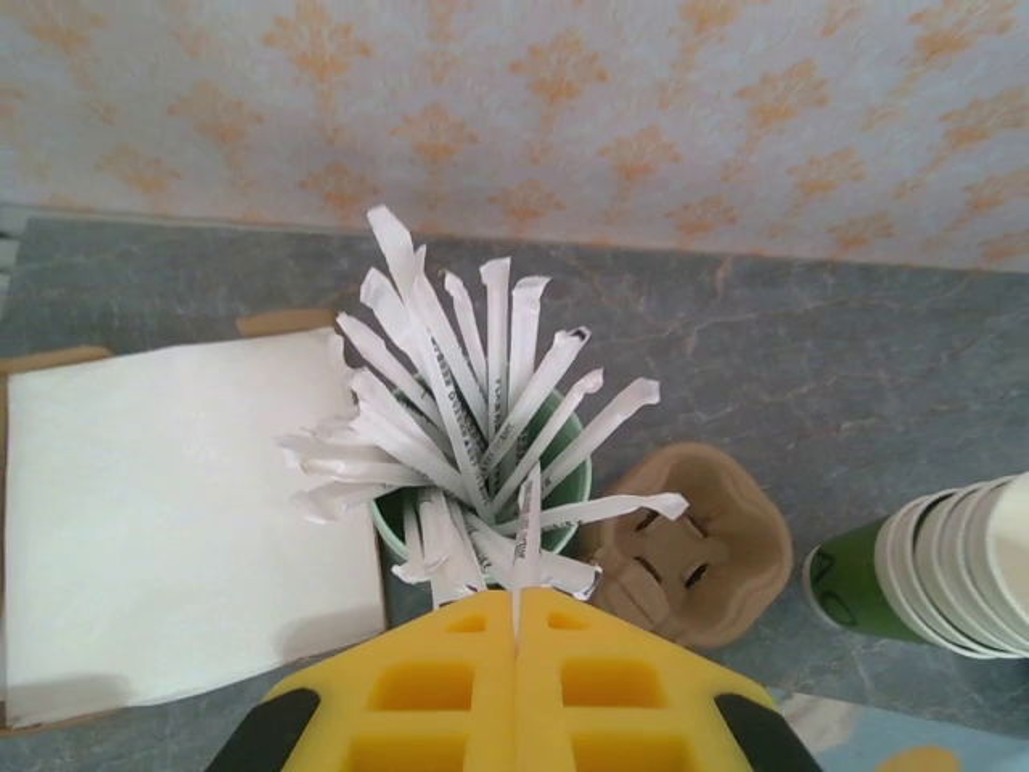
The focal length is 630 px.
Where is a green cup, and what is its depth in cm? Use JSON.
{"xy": [838, 574], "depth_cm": 40.4}
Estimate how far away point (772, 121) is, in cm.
41.5
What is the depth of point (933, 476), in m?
0.49
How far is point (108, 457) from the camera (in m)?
0.38
